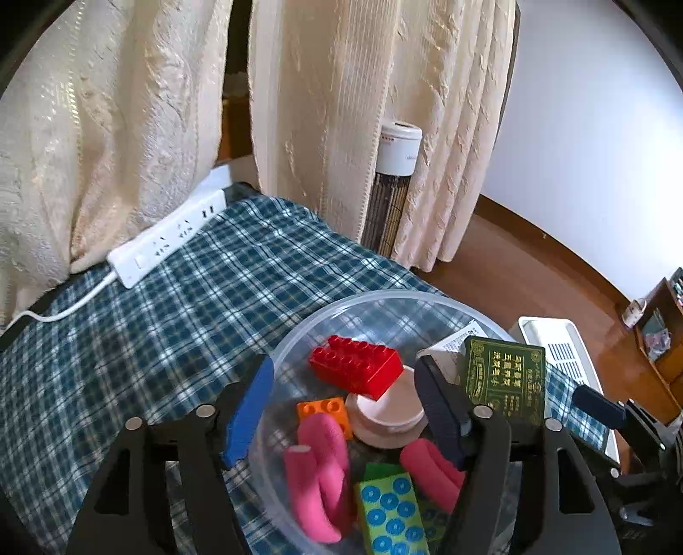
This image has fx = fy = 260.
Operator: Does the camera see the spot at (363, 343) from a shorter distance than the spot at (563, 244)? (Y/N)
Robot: Y
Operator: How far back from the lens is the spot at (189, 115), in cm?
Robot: around 19.5 cm
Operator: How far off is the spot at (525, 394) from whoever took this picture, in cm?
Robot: around 13.3 cm
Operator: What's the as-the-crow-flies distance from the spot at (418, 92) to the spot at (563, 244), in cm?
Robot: around 217.4 cm
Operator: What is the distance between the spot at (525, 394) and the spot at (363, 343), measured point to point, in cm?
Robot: around 12.0 cm
